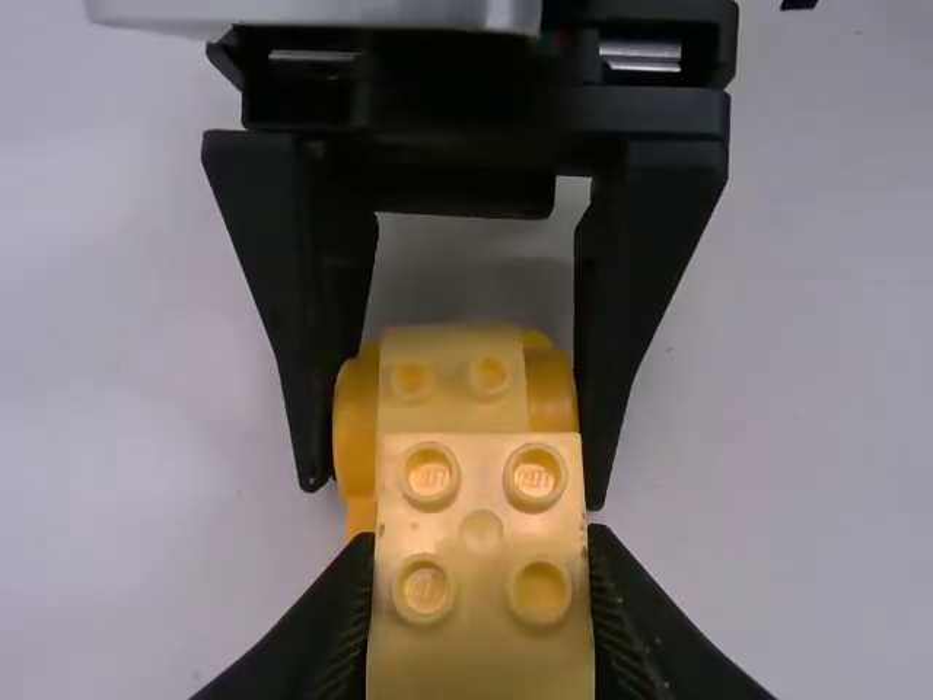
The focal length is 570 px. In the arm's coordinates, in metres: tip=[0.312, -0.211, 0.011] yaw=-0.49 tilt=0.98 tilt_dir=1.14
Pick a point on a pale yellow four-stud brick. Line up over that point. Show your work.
Pale yellow four-stud brick: at (483, 613)
Going straight down, the gripper lands at: (481, 562)
Gap right in the image ≈ 0.000 m
Gap up in the image ≈ -0.009 m
Image right, in the arm's axes = (cos(yaw), sin(yaw)) = (cos(-0.49), sin(-0.49)) = (0.882, -0.471)
Image up, in the arm's axes = (-sin(yaw), cos(yaw)) = (0.471, 0.882)
Move = gap right × image right + gap up × image up = 0.000 × (0.882, -0.471) + (-0.009) × (0.471, 0.882) = (-0.004, -0.008) m
Target = tip + move = (0.312, -0.211) + (-0.004, -0.008) = (0.308, -0.219) m
Distance to move = √((-0.004)² + (-0.008)²) = 0.009 m
Already lined up (within 0.02 m)? 0.009 < 0.02, so yes
